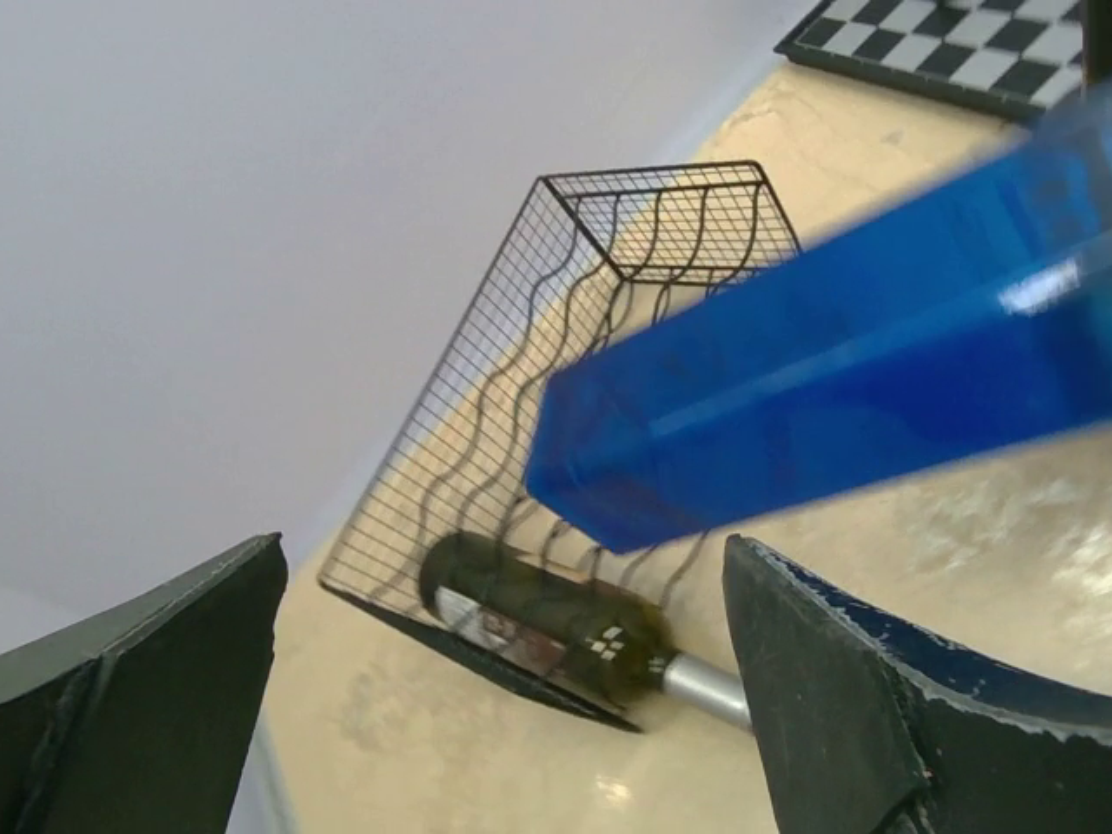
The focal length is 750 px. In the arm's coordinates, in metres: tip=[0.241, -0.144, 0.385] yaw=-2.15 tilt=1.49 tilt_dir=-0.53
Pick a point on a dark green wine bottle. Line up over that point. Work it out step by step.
Dark green wine bottle: pixel (560, 621)
Where the gripper would land: (877, 811)
Gap right in the picture: about -0.154 m
Gap up in the picture: about 0.115 m
Picture right, in the arm's axes = (cos(yaw), sin(yaw)) = (cos(-2.15), sin(-2.15)) = (-0.547, -0.837)
Picture up, in the arm's axes = (-sin(yaw), cos(yaw)) = (0.837, -0.547)
Move = gap right * picture right + gap up * picture up = -0.154 * (-0.547, -0.837) + 0.115 * (0.837, -0.547) = (0.180, 0.066) m
Target = tip + move = (0.241, -0.144) + (0.180, 0.066) = (0.421, -0.078) m
Length of the move = sqrt(0.180^2 + 0.066^2) = 0.192 m
Already lined up (within 0.02 m)? 0.192 >= 0.02, so no
